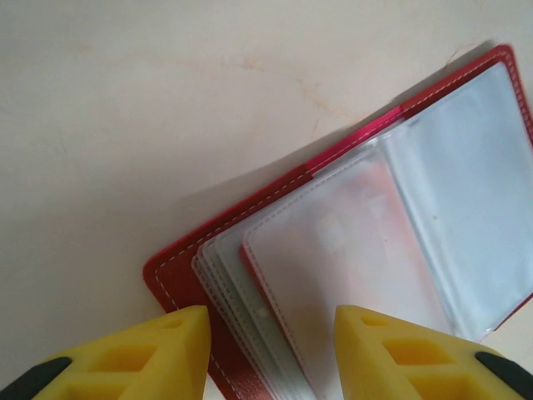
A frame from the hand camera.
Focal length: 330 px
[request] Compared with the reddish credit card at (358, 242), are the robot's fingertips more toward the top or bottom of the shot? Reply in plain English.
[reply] The robot's fingertips are nearer the bottom of the shot than the reddish credit card at (358, 242).
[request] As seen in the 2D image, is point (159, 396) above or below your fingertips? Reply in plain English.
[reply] Point (159, 396) appears below the fingertips in the 2D image.
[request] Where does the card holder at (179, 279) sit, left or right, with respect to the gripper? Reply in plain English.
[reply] To line up with the card holder at (179, 279), the gripper must shift left.
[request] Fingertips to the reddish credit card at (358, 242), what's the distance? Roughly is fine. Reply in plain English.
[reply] Right now, the reddish credit card at (358, 242) is 0.04 meters from the gripper tips.
